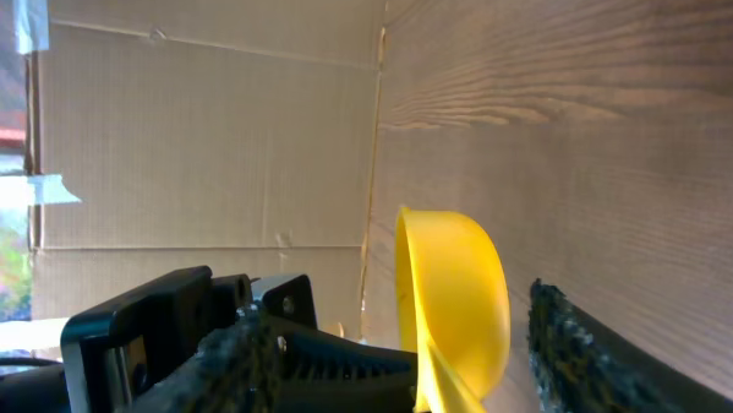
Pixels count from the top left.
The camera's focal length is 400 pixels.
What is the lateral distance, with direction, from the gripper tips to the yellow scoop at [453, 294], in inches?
0.7 in to the right
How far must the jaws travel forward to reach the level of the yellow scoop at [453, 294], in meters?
0.019 m
